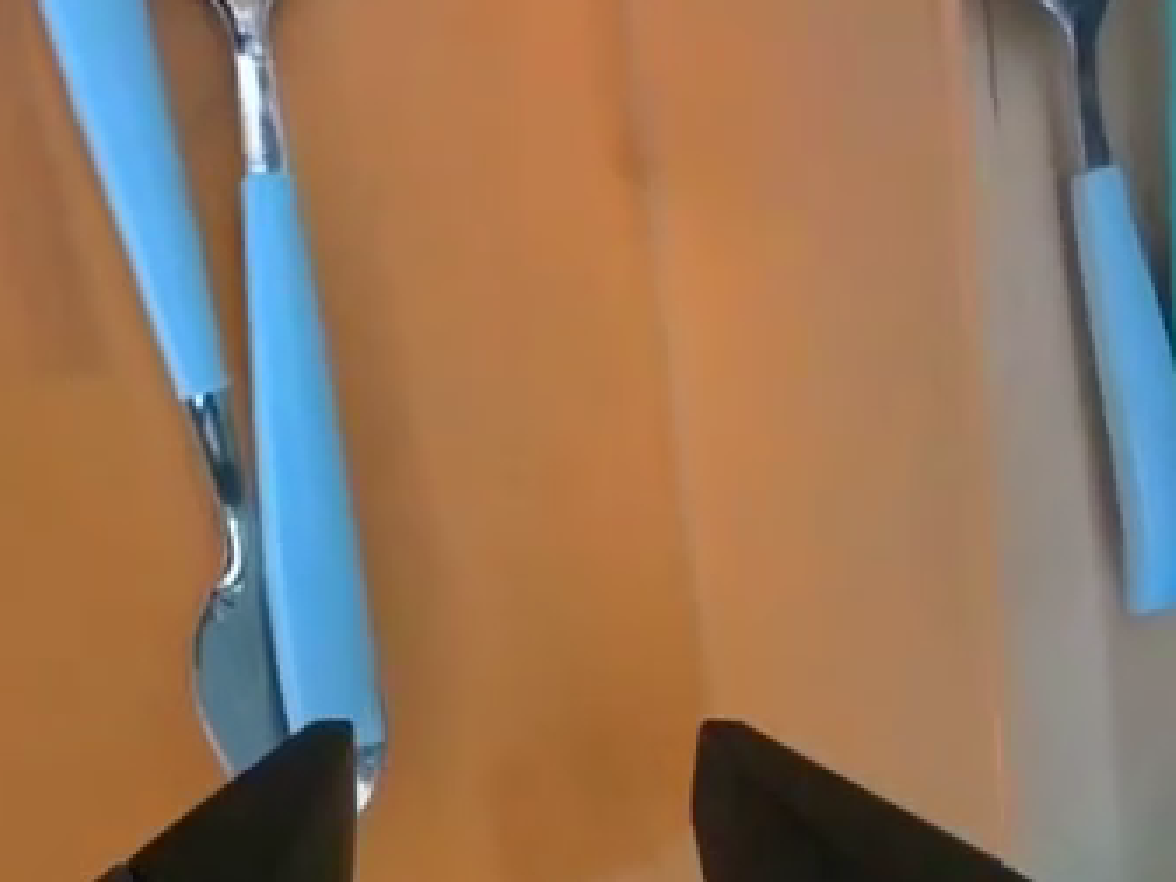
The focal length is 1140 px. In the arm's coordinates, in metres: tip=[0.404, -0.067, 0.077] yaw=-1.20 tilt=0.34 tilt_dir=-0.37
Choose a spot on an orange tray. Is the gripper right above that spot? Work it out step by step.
Orange tray: pixel (701, 348)
Spot straight below the gripper: (378, 643)
Offset right in the image ≈ 0.059 m
Offset up in the image ≈ 0.050 m
Image right, in the arm's axes = (cos(yaw), sin(yaw)) = (cos(-1.20), sin(-1.20)) = (0.362, -0.932)
Image up, in the arm's axes = (-sin(yaw), cos(yaw)) = (0.932, 0.362)
Move = offset right × image right + offset up × image up = 0.059 × (0.362, -0.932) + 0.050 × (0.932, 0.362) = (0.068, -0.037) m
Goal = tip + move = (0.404, -0.067) + (0.068, -0.037) = (0.472, -0.104) m
Length of the move = √(0.068² + (-0.037)²) = 0.077 m
Lined up (within 0.02 m)? 0.077 ≥ 0.02, so no
